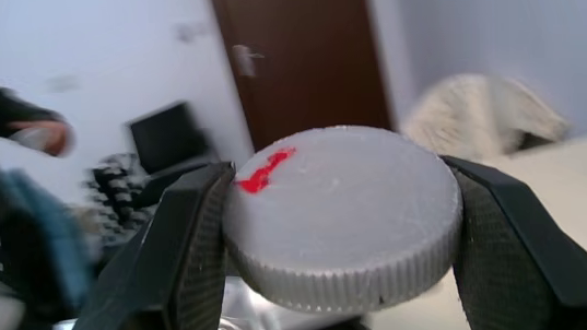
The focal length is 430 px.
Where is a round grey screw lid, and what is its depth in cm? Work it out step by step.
Location: (341, 216)
Opposite edges: (226, 204), (458, 237)
Apparent size = sqrt((458 - 226)**2 + (237 - 204)**2) = 234 px
Real size ~ 4.8 cm
Distance = focal length * real size / apparent size = 430 * 4.8 / 234 = 8.8 cm
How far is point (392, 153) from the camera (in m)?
0.102
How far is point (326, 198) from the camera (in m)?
0.090
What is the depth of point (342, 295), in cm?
7.4
